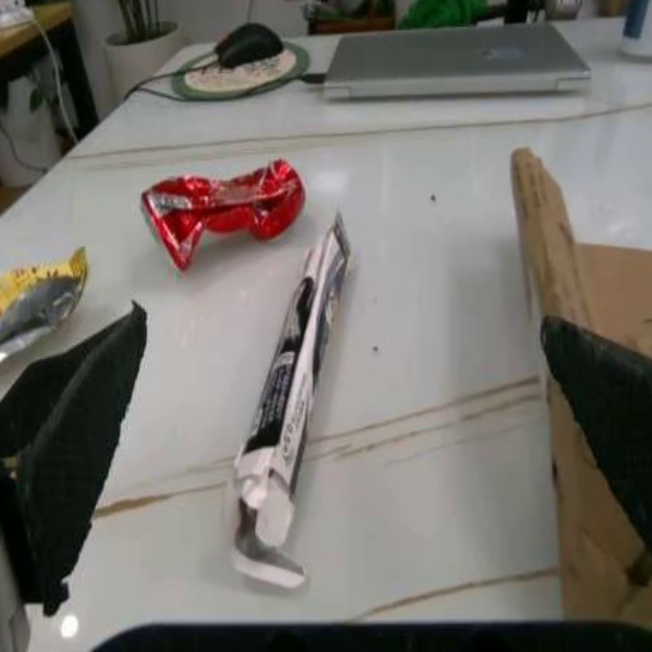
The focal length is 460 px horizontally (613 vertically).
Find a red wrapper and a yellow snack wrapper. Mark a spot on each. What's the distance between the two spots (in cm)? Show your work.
Red wrapper: pixel (259, 202), depth ≈ 36.0 cm
Yellow snack wrapper: pixel (6, 310), depth ≈ 29.8 cm
Gap in the image plane ≈ 17.5 cm
Depth gap = 36.0 - 29.8 = 6.2 cm
Straight-line distance = √(gap in the image plane² + depth gap²) = √(17.5² + 6.2²) = 18.6 cm
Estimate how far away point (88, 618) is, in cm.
20.4
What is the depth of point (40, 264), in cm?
39.8
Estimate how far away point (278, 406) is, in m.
0.23
